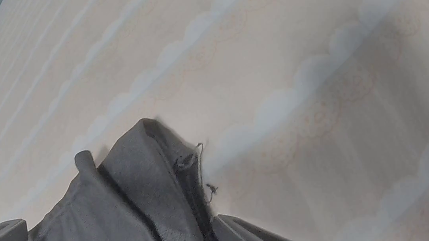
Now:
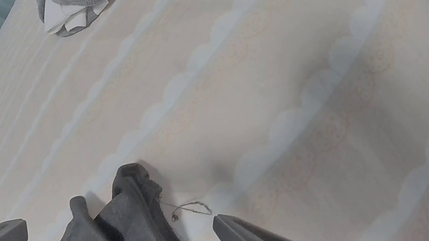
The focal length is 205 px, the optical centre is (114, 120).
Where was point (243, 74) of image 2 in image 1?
[270, 16]
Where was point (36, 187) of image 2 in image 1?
[42, 129]
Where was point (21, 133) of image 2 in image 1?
[30, 77]
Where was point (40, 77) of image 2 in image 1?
[53, 21]
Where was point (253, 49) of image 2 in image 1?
out of view
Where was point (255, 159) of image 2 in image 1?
[278, 101]
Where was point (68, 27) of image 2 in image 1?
out of view
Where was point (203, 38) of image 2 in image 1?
out of view
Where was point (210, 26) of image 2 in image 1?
out of view
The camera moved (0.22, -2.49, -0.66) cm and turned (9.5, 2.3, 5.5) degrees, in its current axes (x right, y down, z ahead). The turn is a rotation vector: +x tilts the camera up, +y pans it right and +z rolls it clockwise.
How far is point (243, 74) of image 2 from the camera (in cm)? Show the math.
In image 1: (270, 16)
Lens distortion: too large to triangulate
Estimated depth ≈ 11.7 cm
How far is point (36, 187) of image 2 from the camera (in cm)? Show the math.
In image 1: (42, 129)
Lens distortion: too large to triangulate
Estimated depth ≈ 24.9 cm
